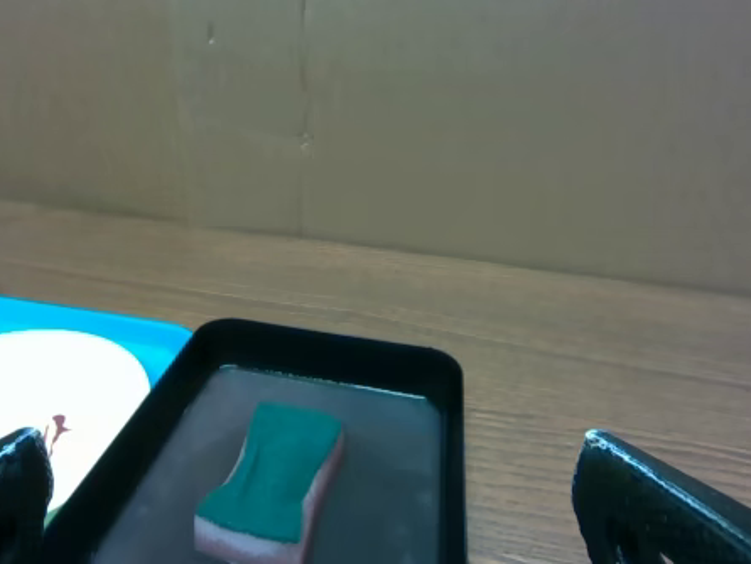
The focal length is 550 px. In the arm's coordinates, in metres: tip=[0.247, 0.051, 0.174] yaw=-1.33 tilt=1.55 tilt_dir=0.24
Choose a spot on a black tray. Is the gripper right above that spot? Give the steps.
Black tray: pixel (255, 353)
Spot straight below the gripper: below the image
Error right in the image ≈ -0.036 m
Error up in the image ≈ 0.267 m
Image right, in the arm's axes = (cos(yaw), sin(yaw)) = (cos(-1.33), sin(-1.33)) = (0.238, -0.971)
Image up, in the arm's axes = (-sin(yaw), cos(yaw)) = (0.971, 0.238)
Move = error right × image right + error up × image up = -0.036 × (0.238, -0.971) + 0.267 × (0.971, 0.238) = (0.251, 0.099) m
Target = tip + move = (0.247, 0.051) + (0.251, 0.099) = (0.498, 0.150) m
Distance to move = √(0.251² + 0.099²) = 0.270 m
Lined up (within 0.02 m)? 0.270 ≥ 0.02, so no
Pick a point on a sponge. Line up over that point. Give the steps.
Sponge: pixel (255, 515)
Spot straight below the gripper: below the image
Error right in the image ≈ -0.021 m
Error up in the image ≈ 0.114 m
Image right, in the arm's axes = (cos(yaw), sin(yaw)) = (cos(-1.33), sin(-1.33)) = (0.238, -0.971)
Image up, in the arm's axes = (-sin(yaw), cos(yaw)) = (0.971, 0.238)
Move = error right × image right + error up × image up = -0.021 × (0.238, -0.971) + 0.114 × (0.971, 0.238) = (0.106, 0.048) m
Target = tip + move = (0.247, 0.051) + (0.106, 0.048) = (0.353, 0.099) m
Distance to move = √(0.106² + 0.048²) = 0.116 m
Lined up before the move (within 0.02 m)? 0.116 ≥ 0.02, so no
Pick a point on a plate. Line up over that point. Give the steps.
Plate: pixel (56, 380)
Spot straight below the gripper: below the image
Error right in the image ≈ -0.174 m
Error up in the image ≈ 0.236 m
Image right, in the arm's axes = (cos(yaw), sin(yaw)) = (cos(-1.33), sin(-1.33)) = (0.238, -0.971)
Image up, in the arm's axes = (-sin(yaw), cos(yaw)) = (0.971, 0.238)
Move = error right × image right + error up × image up = -0.174 × (0.238, -0.971) + 0.236 × (0.971, 0.238) = (0.188, 0.225) m
Target = tip + move = (0.247, 0.051) + (0.188, 0.225) = (0.435, 0.276) m
Distance to move = √(0.188² + 0.225²) = 0.293 m
Lined up before the move (within 0.02 m)? 0.293 ≥ 0.02, so no
